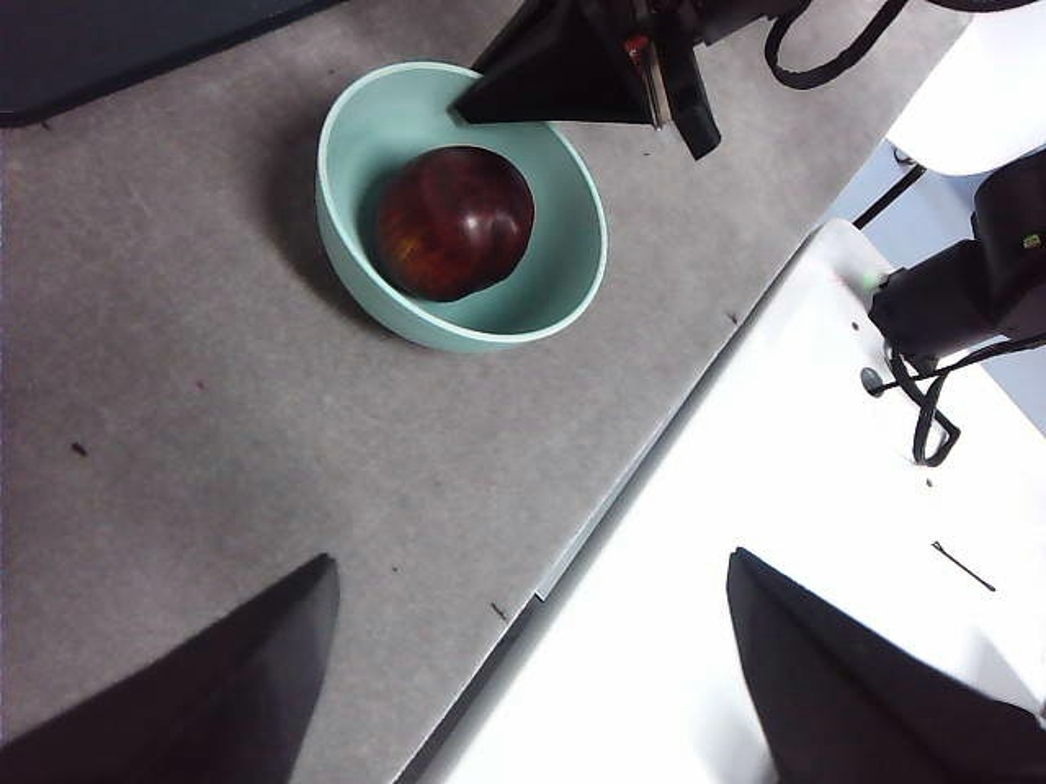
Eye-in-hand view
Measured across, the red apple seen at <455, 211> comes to 60 mm.
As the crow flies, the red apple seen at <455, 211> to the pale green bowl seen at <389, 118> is 58 mm.
